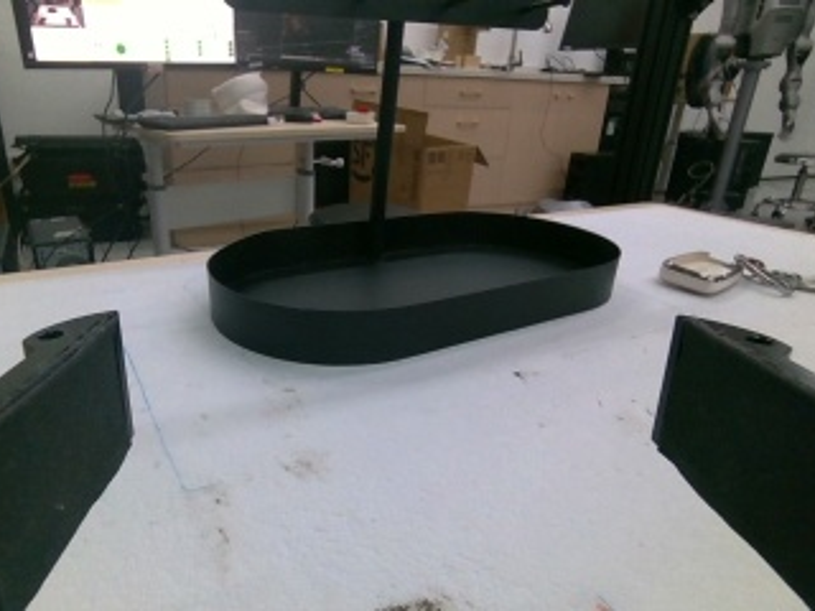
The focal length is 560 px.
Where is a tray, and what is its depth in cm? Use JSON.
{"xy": [477, 273], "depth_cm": 42.0}
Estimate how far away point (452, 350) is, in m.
0.304
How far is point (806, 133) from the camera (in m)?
3.644
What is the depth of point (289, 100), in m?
2.152
